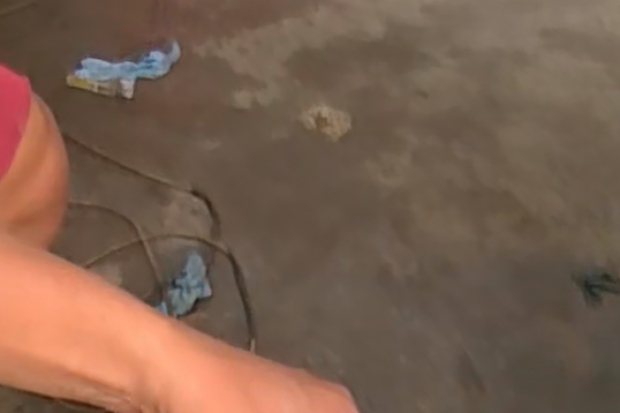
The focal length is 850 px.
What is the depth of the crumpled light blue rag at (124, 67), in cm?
153.4
